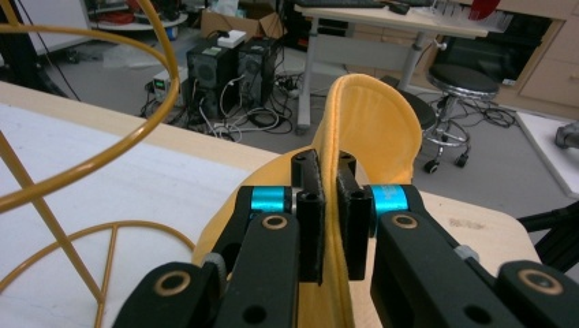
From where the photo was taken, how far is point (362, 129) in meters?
0.198

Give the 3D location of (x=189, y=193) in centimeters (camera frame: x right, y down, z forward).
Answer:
(-10.9, 3.3, 32.2)

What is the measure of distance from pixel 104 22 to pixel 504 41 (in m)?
3.029

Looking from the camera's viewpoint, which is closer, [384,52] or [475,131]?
[384,52]

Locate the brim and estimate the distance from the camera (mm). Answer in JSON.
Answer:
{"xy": [369, 129], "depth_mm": 199}

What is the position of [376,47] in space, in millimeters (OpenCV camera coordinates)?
(494, -664, 1689)

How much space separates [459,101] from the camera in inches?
88.03

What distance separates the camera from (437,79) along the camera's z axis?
4.340 feet

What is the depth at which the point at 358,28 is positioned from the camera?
2.242 meters

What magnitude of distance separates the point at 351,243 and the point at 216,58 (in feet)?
4.966

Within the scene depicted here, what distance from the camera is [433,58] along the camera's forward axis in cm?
220.5

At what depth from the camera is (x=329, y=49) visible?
1.690 metres

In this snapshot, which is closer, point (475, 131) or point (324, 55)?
point (324, 55)

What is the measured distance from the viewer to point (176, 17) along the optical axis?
2.680m

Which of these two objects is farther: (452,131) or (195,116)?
(452,131)

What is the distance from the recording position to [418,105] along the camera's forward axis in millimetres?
1080

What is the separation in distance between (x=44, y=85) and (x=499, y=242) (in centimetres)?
156.4

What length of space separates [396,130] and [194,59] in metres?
1.468
